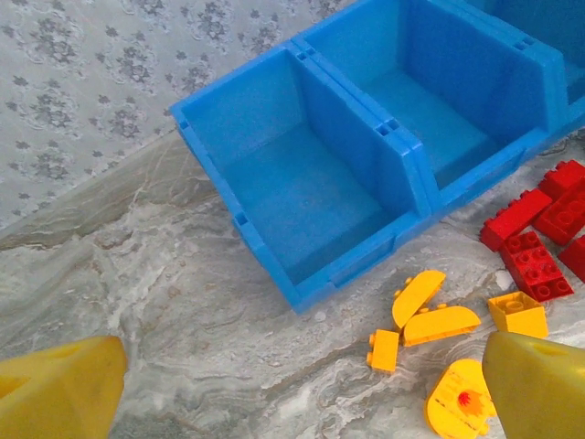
Operator: How much distance separates the camera from the spot at pixel (161, 404), in inches? Use a full sentence.
Robot: In this image, the depth of the spot at pixel (161, 404) is roughly 13.6 inches.
Operator: Estimate how far from the lens the spot at pixel (501, 287) is. (in inches) Use a full sentence.
Robot: In this image, the depth of the spot at pixel (501, 287) is roughly 13.2 inches.
Operator: What's the distance to the spot at pixel (226, 344) from the camera position, in inches? Use a full sentence.
Robot: The depth of the spot at pixel (226, 344) is 14.2 inches.
Operator: Find the distance between the spot at pixel (442, 301) and the camera. (in inches) Use a full sentence.
Robot: The photo places the spot at pixel (442, 301) at a depth of 13.4 inches.
Operator: Determine whether the spot at pixel (320, 316) is positioned farther from the camera than the spot at pixel (413, 26). Reply YES or NO.
Robot: NO
